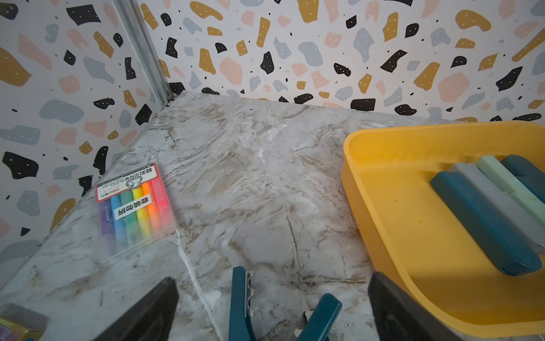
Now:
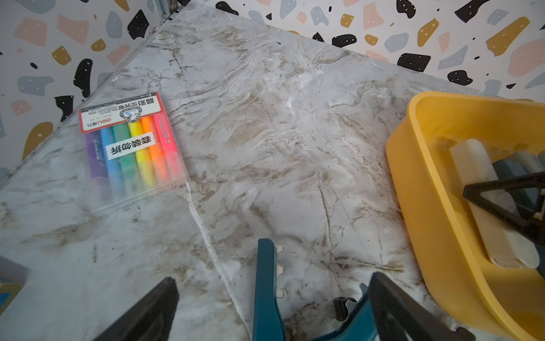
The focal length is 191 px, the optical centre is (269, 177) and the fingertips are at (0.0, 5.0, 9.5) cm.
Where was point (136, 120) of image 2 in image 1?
[138, 186]
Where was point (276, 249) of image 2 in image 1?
[248, 275]
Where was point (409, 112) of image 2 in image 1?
[344, 149]
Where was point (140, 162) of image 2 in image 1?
[139, 218]
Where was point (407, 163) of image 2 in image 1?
[350, 187]
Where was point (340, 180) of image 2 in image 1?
[305, 210]
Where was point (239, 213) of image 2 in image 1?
[219, 249]
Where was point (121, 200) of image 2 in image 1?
[123, 250]
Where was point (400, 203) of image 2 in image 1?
[355, 222]
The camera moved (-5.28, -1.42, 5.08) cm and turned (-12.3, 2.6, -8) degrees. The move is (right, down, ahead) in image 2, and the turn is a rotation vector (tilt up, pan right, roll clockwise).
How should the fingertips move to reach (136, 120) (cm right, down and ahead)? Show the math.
Match in image 1: (138, 186)
Lens distortion: small
Without the rotation = (138, 186) rotated by (12.3, -2.6, 8) degrees = (124, 124)
Parallax in x = 124 - 136 = -12 px
Pixels from centre = 124 - 269 = -145 px
Depth = (focal length × move right - pixels from centre × move ahead) / parallax = (191 × (-5.28) - (-145) × 5.08) / (-12) = (-1008.48 - (-736.6)) / (-12) = -271.88 / (-12) = 22.7 cm
Right of the camera ≈ -15.7 cm
Down from the camera ≈ -6.3 cm
Offset = (right, down, depth) - fingertips = (-15.7, -6.3, 22.7) - (0.0, 5.0, 9.5) = (-15.7, -11.3, 13.2) cm
Between the fingers? no
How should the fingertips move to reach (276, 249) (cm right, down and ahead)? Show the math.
Match in image 1: (248, 275)
Lens distortion: small
Without the rotation = (248, 275) rotated by (12.3, -2.6, 8) degrees = (231, 224)
Parallax in x = 231 - 276 = -45 px
Pixels from centre = 231 - 269 = -38 px
Depth = (focal length × move right - pixels from centre × move ahead) / parallax = (191 × (-5.28) - (-38) × 5.08) / (-45) = (-1008.48 - (-193.04)) / (-45) = -815.44 / (-45) = 18.1 cm
Right of the camera ≈ 0.7 cm
Down from the camera ≈ 6.4 cm
Offset = (right, down, depth) - fingertips = (0.7, 6.4, 18.1) - (0.0, 5.0, 9.5) = (0.7, 1.4, 8.6) cm
Between the fingers? no
